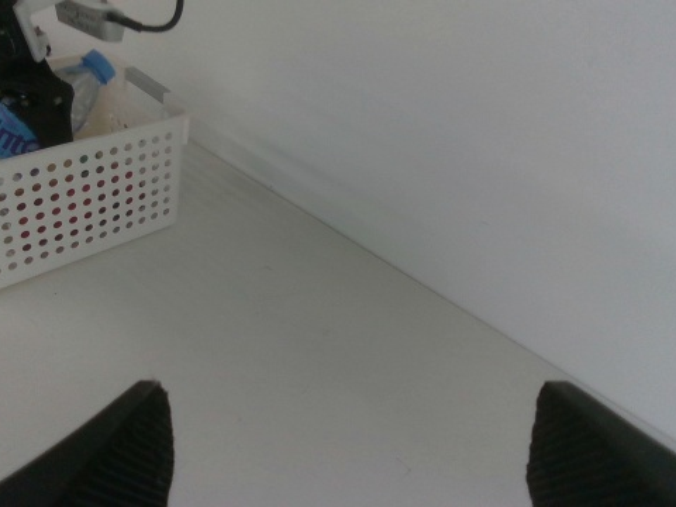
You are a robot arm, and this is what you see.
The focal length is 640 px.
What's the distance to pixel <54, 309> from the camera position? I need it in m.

0.611 meters

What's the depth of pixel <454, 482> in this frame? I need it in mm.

532 millimeters

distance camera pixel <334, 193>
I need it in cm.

75.4 centimeters

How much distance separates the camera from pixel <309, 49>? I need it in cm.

69.2 centimeters

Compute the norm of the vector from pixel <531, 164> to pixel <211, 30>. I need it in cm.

43.0 centimeters

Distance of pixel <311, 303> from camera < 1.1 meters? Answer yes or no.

yes

